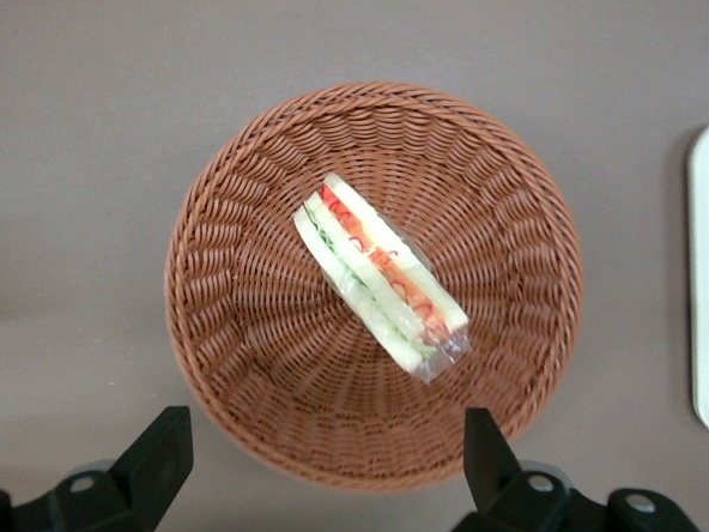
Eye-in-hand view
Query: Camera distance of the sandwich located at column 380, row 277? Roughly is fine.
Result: About 0.27 m from the camera.
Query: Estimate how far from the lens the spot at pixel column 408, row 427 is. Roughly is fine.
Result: Roughly 0.37 m from the viewpoint.
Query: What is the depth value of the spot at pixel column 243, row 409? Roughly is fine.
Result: The spot at pixel column 243, row 409 sits about 0.35 m away.
